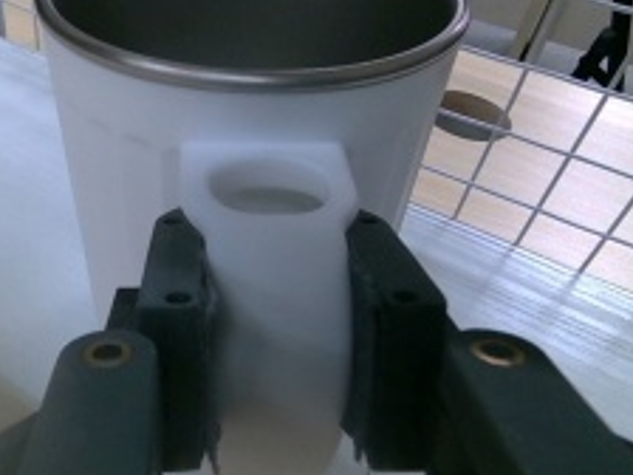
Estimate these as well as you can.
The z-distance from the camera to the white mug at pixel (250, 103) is 8.8 centimetres.
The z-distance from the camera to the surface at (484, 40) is 170.5 centimetres.
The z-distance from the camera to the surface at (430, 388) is 7.9 centimetres.
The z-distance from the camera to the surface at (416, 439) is 8.2 centimetres.
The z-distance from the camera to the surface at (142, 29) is 16.8 centimetres.
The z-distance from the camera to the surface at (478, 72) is 39.5 centimetres.
